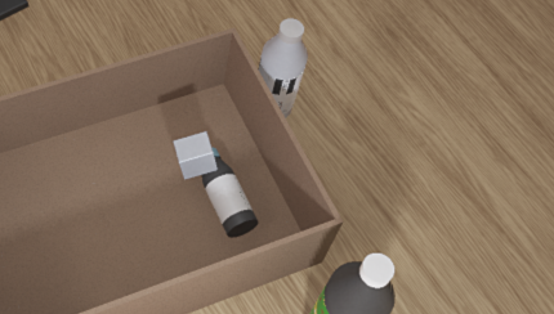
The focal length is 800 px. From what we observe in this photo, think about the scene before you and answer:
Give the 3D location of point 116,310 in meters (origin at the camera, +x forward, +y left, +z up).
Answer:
(0.845, 0.171, -0.165)

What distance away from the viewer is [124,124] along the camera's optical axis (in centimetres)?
108.0

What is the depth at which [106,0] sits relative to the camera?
3.894ft

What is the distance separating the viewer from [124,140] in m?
1.066

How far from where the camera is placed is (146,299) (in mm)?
855

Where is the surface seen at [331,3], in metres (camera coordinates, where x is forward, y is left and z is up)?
(1.248, -0.084, 0.239)

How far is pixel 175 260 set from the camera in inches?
39.10

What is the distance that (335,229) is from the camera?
0.936m

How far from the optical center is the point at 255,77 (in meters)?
1.013

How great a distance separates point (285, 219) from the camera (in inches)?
41.17

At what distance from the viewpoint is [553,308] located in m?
1.047

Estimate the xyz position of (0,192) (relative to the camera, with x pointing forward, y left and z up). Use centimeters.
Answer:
(100.0, 35.6, -4.7)
